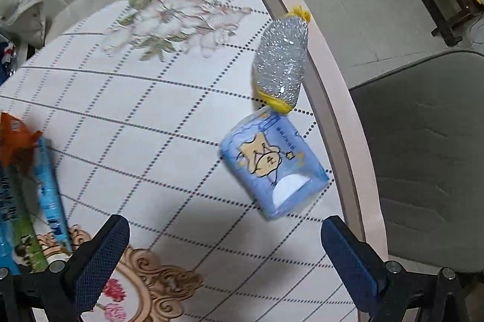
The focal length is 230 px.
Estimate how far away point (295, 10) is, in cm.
20.2
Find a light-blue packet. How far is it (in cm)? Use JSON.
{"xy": [264, 151], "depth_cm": 20.3}
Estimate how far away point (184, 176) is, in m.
0.235
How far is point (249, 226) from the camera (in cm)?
23.1
